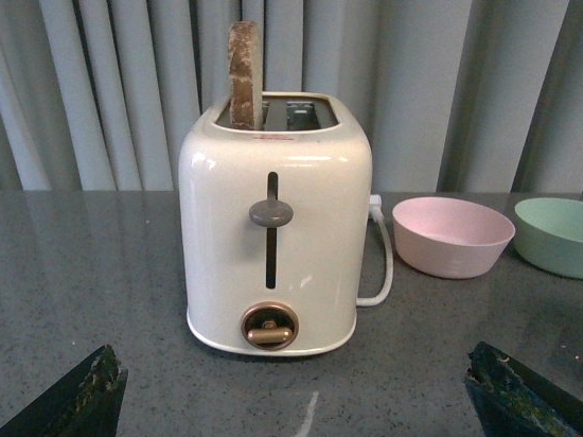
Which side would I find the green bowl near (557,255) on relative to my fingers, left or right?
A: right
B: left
A
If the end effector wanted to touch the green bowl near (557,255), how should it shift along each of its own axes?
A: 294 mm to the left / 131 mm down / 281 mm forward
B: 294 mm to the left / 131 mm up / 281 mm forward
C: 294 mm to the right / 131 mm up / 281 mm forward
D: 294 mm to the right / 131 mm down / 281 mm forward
D
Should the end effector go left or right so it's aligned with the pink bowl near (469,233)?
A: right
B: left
A
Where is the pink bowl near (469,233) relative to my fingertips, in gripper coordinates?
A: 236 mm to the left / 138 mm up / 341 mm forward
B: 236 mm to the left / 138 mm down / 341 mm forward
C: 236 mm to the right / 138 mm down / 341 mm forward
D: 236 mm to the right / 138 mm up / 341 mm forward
C
